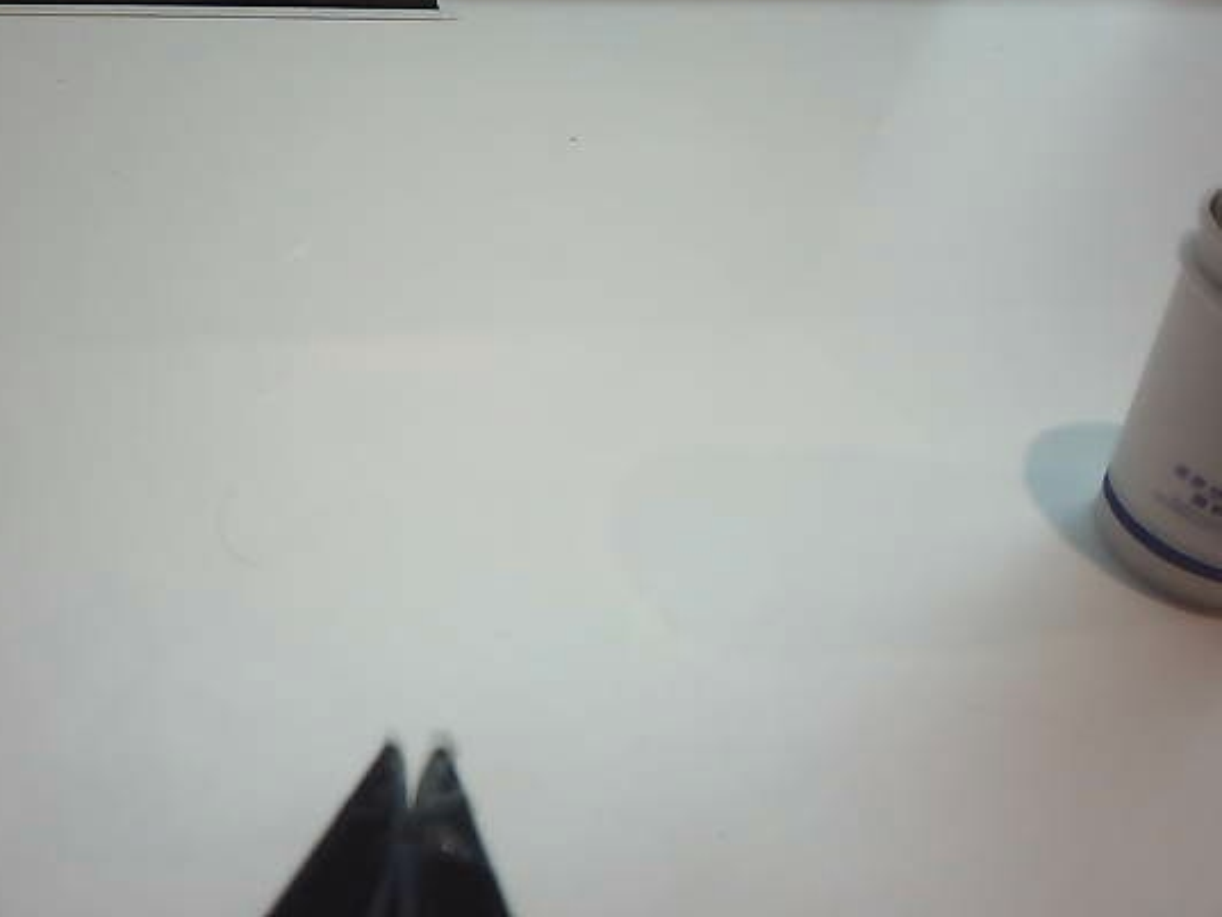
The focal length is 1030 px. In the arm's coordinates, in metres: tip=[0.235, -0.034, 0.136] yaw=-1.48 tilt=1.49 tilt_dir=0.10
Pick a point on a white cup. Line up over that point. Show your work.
White cup: pixel (1159, 508)
Going straight down, the gripper lands: below the image
Gap right in the image ≈ 0.179 m
Gap up in the image ≈ 0.154 m
Image right, in the arm's axes = (cos(yaw), sin(yaw)) = (cos(-1.48), sin(-1.48)) = (0.091, -0.996)
Image up, in the arm's axes = (-sin(yaw), cos(yaw)) = (0.996, 0.091)
Move = gap right * image right + gap up * image up = 0.179 * (0.091, -0.996) + 0.154 * (0.996, 0.091) = (0.170, -0.164) m
Goal = tip + move = (0.235, -0.034) + (0.170, -0.164) = (0.405, -0.198) m
Distance to move = sqrt(0.170^2 + (-0.164)^2) = 0.236 m
Lined up before moving (within 0.02 m)? 0.236 >= 0.02, so no
